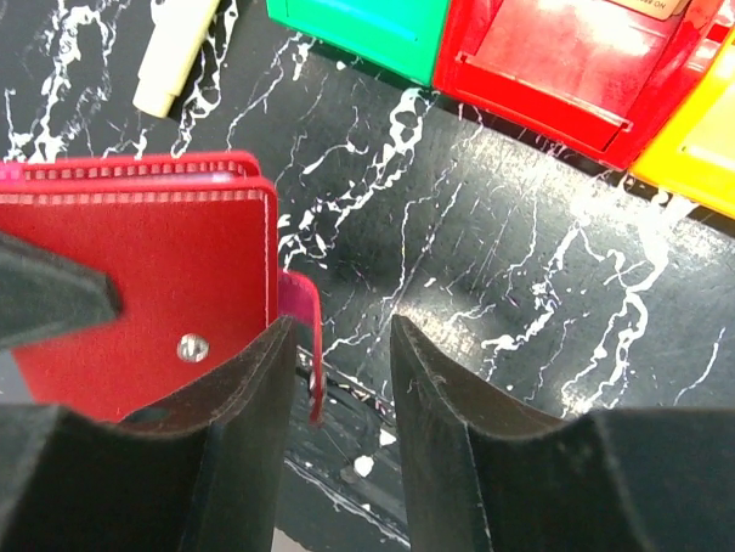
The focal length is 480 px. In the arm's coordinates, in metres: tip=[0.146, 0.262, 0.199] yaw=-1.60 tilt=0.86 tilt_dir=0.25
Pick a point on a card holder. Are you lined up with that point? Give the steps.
Card holder: at (180, 230)
Spot straight below the gripper: (428, 282)
Error right in the image ≈ -0.030 m
Error up in the image ≈ 0.030 m
Image right, in the arm's axes = (cos(yaw), sin(yaw)) = (cos(-1.60), sin(-1.60)) = (-0.029, -1.000)
Image up, in the arm's axes = (-sin(yaw), cos(yaw)) = (1.000, -0.029)
Move = error right * image right + error up * image up = -0.030 * (-0.029, -1.000) + 0.030 * (1.000, -0.029) = (0.031, 0.029) m
New position = tip + move = (0.146, 0.262) + (0.031, 0.029) = (0.177, 0.291) m
Distance to move = sqrt(0.031^2 + 0.029^2) = 0.042 m
Lined up (within 0.02 m)? 0.042 >= 0.02, so no
